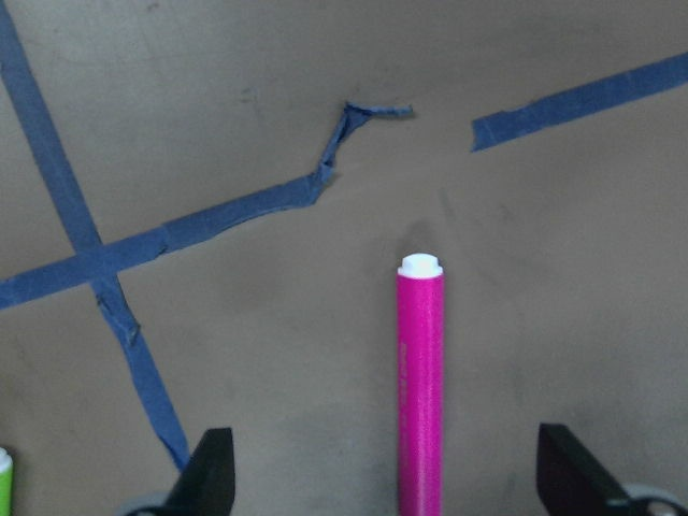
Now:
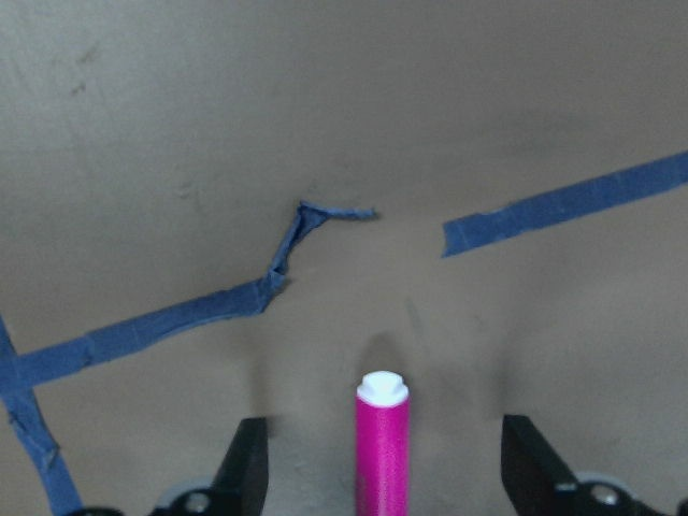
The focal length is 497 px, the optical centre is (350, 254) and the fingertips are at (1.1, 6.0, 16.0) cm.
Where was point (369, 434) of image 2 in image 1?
[409, 304]
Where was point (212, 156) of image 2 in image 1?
[268, 63]
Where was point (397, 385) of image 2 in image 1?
[433, 263]
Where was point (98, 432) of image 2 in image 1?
[173, 313]
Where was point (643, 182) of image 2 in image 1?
[651, 80]
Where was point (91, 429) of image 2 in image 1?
[168, 310]
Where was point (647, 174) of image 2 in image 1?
[655, 73]
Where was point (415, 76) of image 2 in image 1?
out of view
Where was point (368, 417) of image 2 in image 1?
[408, 289]
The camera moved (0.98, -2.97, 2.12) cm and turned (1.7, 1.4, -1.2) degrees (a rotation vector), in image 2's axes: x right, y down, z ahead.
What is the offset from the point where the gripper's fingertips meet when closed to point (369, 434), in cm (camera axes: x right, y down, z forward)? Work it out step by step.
In image 1: (409, 304)
Lens distortion: small
Corrected for the turn = (409, 304) rotated by (-1.7, -1.4, 1.2) degrees = (396, 320)
Disparity in y = 320 - 434 = -114 px
Pixels from centre = 320 - 254 = 66 px
Depth = (focal length · move down - pixels from centre · move ahead) / disparity = (497 · (-2.97) - 66 · 2.12) / (-114) = (-1476.09 - 139.92) / (-114) = -1616.01 / (-114) = 14.2 cm
Right of the camera = (x - centre x) · depth / focal length = (369 - 350) · 14.2 / 497 = 0.5 cm
Down from the camera = (y - centre y) · depth / focal length = (434 - 254) · 14.2 / 497 = 5.1 cm
From the fingertips = (right, down, depth) - fingertips = (0.5, 5.1, 14.2) - (1.1, 6.0, 16.0) = (-0.6, -0.9, -1.8) cm
Between the fingers? maybe
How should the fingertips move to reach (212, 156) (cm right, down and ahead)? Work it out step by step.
In image 1: (268, 63)
Lens distortion: small
Corrected for the turn = (268, 63) rotated by (-1.7, -1.4, 1.2) degrees = (260, 77)
Disparity in y = 77 - 156 = -79 px
Pixels from centre = 77 - 254 = -177 px
Depth = (focal length · move down - pixels from centre · move ahead) / disparity = (497 · (-2.97) - (-177) · 2.12) / (-79) = (-1476.09 - (-375.24)) / (-79) = -1100.85 / (-79) = 13.9 cm
Right of the camera = (x - centre x) · depth / focal length = (212 - 350) · 13.9 / 497 = -3.9 cm
Down from the camera = (y - centre y) · depth / focal length = (156 - 254) · 13.9 / 497 = -2.7 cm
From the fingertips = (right, down, depth) - fingertips = (-3.9, -2.7, 13.9) - (1.1, 6.0, 16.0) = (-5.0, -8.7, -2.1) cm
Between the fingers? no
